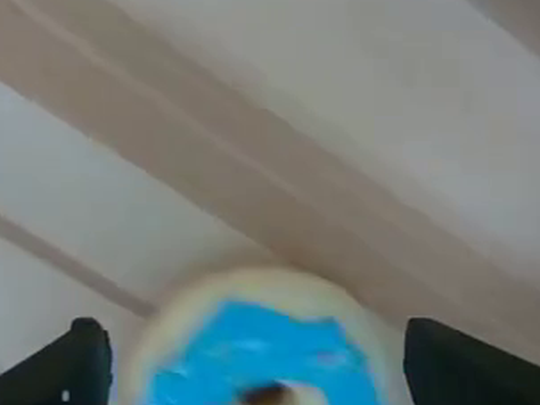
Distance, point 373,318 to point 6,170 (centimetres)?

My estimate is 12.3 cm.

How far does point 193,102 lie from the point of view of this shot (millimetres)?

Depth: 165 mm.

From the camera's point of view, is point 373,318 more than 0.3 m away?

No

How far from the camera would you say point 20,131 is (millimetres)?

I'd estimate 165 mm.

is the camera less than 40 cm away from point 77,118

Yes

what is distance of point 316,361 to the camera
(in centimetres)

Around 16.1 cm.

